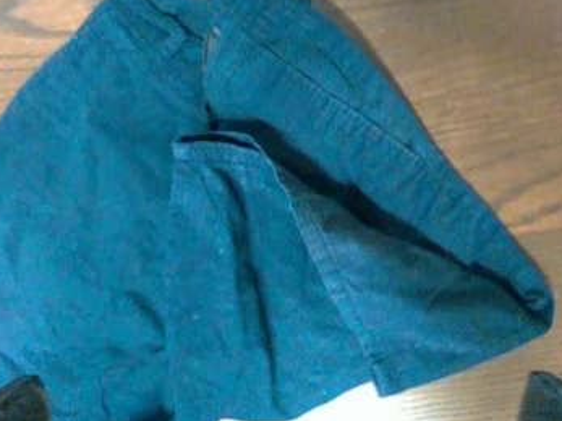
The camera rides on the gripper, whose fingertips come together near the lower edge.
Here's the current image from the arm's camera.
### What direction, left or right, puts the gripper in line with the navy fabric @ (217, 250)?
left

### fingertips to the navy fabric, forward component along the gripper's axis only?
29.2 cm

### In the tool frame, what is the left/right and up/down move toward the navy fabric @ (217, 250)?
5.0 cm left and 11.7 cm down

